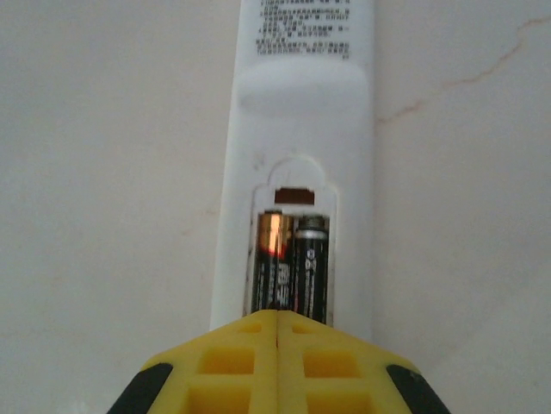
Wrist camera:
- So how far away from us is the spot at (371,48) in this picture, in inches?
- 4.5 in
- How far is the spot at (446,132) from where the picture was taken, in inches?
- 4.7 in
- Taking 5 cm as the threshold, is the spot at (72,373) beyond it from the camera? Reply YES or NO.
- YES
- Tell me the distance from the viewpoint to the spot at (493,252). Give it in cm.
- 11.1 cm
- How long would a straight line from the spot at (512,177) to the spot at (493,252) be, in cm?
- 2.7 cm
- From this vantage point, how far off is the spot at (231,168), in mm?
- 110 mm
